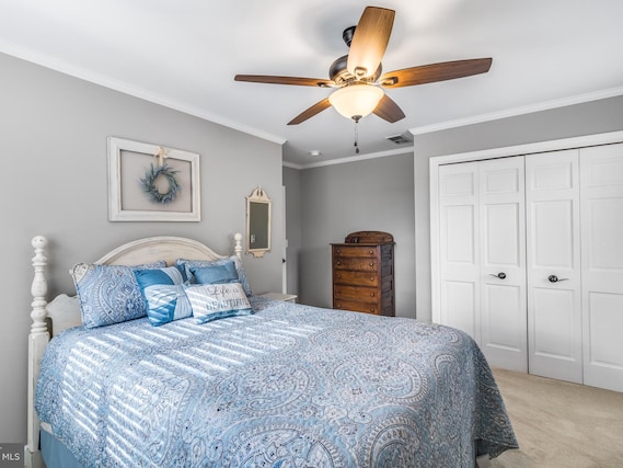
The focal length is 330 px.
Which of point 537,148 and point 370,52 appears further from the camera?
point 537,148

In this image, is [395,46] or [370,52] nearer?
[370,52]

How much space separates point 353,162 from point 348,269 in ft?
5.77

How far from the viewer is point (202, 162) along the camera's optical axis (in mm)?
3158

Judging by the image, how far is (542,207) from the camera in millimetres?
3175

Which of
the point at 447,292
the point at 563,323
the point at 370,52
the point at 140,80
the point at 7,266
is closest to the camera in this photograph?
the point at 370,52

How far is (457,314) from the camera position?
142 inches

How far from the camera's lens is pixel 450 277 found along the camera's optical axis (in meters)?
3.64

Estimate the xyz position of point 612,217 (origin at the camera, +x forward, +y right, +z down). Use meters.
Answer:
(2.90, 2.55, -0.14)

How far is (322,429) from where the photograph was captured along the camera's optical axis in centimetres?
96

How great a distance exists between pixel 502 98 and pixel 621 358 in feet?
8.01

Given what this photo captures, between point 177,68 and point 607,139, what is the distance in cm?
353

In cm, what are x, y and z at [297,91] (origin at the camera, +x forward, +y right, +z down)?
(271, -12, -117)

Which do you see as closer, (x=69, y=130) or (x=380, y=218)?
(x=69, y=130)

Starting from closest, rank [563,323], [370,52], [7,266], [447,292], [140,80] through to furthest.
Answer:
[370,52] < [7,266] < [140,80] < [563,323] < [447,292]

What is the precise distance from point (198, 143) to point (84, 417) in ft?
7.78

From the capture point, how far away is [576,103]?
3019 mm

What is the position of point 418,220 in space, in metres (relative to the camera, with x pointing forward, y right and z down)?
(3.86, 1.23, -0.15)

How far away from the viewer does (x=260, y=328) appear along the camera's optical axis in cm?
201

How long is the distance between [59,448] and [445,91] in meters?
3.58

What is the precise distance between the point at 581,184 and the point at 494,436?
92.6 inches

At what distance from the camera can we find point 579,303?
3.04 metres

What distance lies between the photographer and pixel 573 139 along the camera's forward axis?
3024 millimetres
